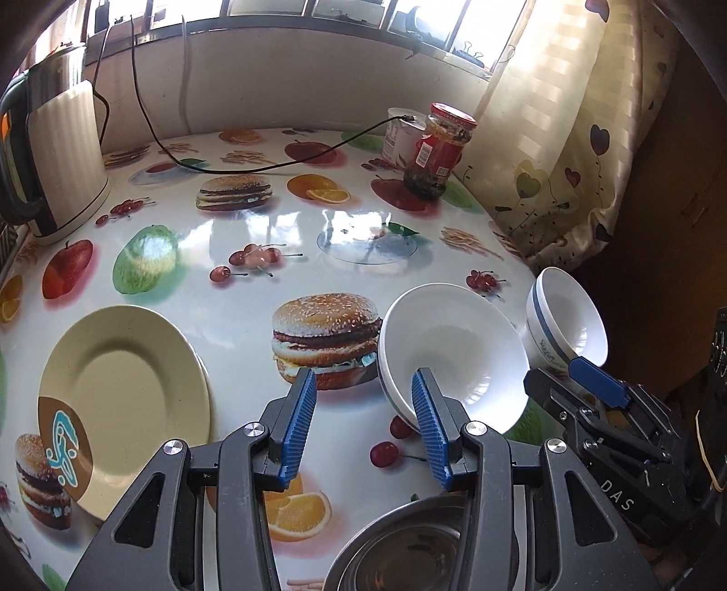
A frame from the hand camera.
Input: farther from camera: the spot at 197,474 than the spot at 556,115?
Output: No.
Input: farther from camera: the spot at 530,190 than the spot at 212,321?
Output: Yes.
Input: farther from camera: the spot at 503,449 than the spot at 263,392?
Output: No.
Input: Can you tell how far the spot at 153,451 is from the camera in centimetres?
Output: Close to 11.4 centimeters.
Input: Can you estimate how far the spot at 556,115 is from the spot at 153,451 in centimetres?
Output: ~65.4 centimeters
